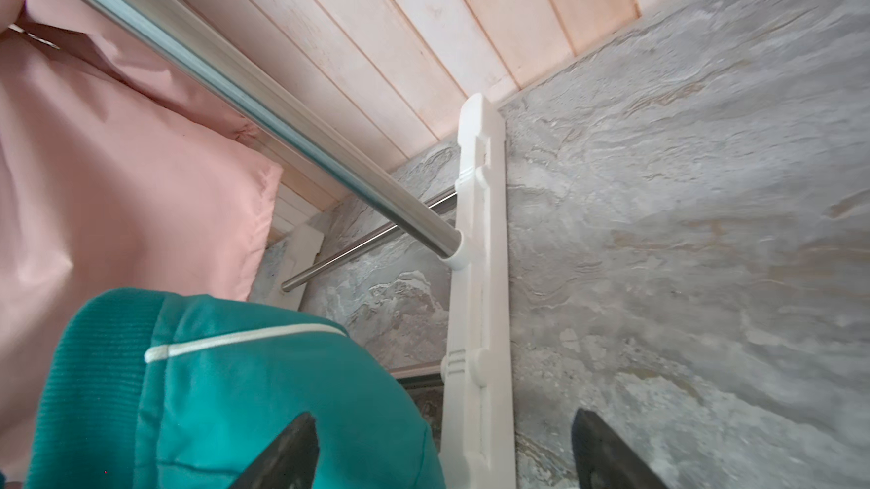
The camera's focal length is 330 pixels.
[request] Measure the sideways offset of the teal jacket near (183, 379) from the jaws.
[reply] Left by 94 mm
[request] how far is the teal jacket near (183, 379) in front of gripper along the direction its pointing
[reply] Roughly 21 mm
